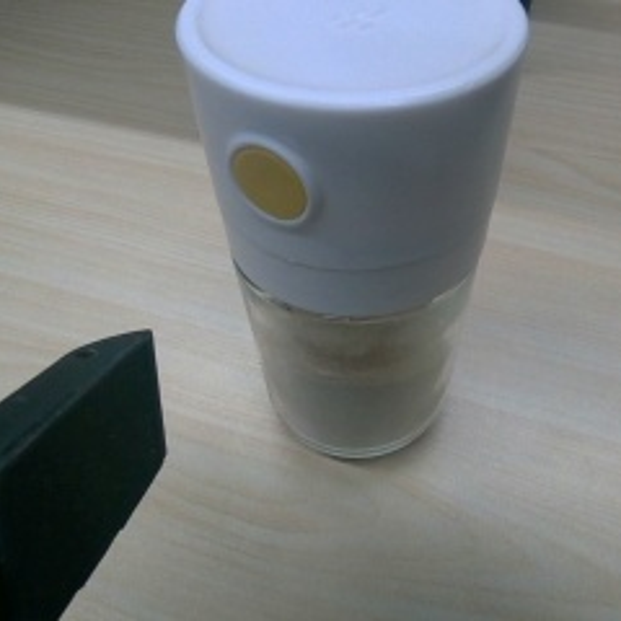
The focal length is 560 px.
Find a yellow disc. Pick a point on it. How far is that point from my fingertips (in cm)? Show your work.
Where the fingertips would meet: pixel (424, 343), depth ≈ 11.2 cm
Yellow disc: pixel (272, 185), depth ≈ 11.0 cm
Ahead = object depth − fingertip depth = 11.0 − 11.2 = -0.2 cm
Right of the fingertips ≈ -3.0 cm
Down from the fingertips ≈ -3.1 cm
Straight-line distance = √(ahead² + right² + down²) = √((-0.2)² + (-3.0)² + (-3.1)²) = 4.3 cm
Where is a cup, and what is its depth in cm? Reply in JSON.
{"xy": [355, 91], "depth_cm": 9.8}
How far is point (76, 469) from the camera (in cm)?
6.8
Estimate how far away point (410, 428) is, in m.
0.200
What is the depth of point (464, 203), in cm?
12.3
